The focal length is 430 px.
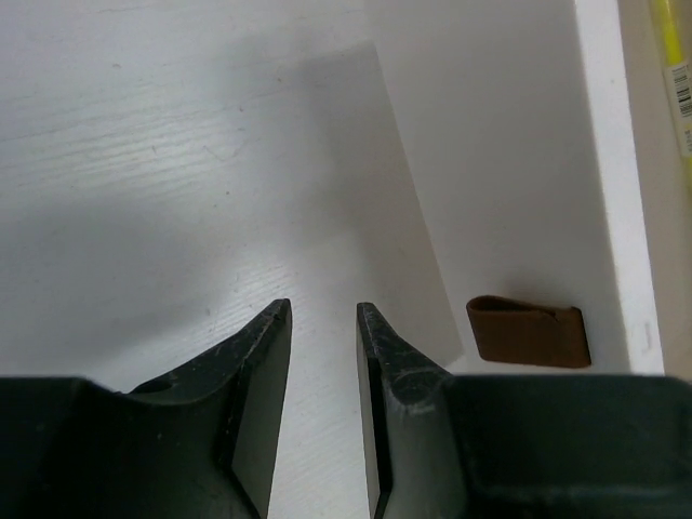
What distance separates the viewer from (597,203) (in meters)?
0.102

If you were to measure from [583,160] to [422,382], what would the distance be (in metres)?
0.067

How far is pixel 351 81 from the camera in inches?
8.89

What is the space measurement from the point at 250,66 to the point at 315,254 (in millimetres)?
98

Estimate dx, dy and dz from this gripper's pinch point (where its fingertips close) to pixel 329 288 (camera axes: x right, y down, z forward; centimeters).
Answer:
(0.1, -0.3, 8.6)

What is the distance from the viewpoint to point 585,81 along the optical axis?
9.3cm

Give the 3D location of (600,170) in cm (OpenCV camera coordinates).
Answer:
(6.2, -2.2, 9.8)

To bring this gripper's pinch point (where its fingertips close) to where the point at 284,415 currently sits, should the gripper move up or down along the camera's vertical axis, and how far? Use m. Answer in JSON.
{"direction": "down", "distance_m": 0.067}

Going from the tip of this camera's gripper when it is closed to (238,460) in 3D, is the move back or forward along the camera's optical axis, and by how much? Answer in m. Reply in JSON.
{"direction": "back", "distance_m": 0.076}

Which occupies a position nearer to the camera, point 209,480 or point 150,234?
point 209,480

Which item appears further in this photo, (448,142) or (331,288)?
(331,288)

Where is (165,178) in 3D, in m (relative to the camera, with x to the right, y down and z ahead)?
(-0.077, -0.038, 0.190)

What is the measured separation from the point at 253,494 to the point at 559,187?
103 mm

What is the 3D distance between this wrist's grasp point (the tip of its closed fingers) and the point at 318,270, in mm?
83

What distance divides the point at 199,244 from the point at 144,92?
0.230 feet

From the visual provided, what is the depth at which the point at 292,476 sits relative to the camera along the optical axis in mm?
240

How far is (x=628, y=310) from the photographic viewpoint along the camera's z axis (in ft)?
0.362

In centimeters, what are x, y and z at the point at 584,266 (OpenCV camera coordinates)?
(6.6, 0.1, 11.3)

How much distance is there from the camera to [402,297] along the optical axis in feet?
0.851

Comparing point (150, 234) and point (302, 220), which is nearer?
point (150, 234)

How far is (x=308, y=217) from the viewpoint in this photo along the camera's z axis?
0.737ft

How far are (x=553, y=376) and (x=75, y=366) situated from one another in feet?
0.665

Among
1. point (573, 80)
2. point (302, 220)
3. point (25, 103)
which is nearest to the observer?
point (573, 80)

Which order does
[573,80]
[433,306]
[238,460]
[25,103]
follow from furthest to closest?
[433,306], [25,103], [573,80], [238,460]

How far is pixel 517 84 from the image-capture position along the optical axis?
0.107 meters

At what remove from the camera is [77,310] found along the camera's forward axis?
0.181m

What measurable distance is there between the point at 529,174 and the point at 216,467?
10.3cm
